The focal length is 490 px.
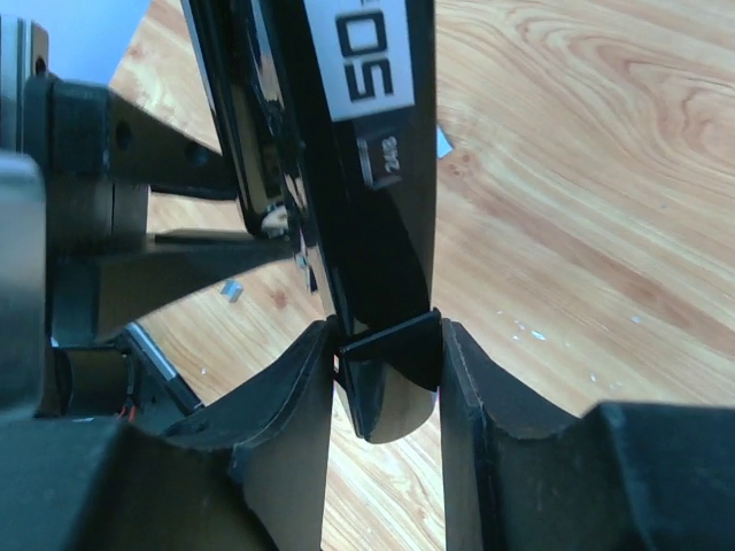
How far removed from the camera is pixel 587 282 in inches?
11.15

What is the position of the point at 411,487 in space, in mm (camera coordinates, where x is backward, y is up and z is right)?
(-321, -138, 29)

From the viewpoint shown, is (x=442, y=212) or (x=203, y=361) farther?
(x=203, y=361)

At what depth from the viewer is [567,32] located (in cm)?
30.5

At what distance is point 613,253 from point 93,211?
259 mm

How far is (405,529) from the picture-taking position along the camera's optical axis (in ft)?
1.046

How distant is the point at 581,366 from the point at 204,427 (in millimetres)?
256

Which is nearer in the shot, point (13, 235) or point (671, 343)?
point (13, 235)

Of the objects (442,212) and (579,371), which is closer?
(579,371)

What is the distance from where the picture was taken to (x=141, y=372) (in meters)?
0.445

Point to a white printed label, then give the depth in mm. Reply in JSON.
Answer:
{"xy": [368, 57], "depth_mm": 88}

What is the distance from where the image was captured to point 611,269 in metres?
0.278

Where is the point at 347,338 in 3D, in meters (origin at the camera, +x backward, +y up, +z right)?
(-0.126, -0.016, -0.005)

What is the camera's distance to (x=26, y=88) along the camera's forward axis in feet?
0.366

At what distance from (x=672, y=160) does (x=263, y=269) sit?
11.61 inches

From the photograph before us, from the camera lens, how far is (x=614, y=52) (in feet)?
0.951

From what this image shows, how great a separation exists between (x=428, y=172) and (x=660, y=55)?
25.7 cm

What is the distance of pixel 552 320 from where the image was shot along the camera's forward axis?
0.290 meters
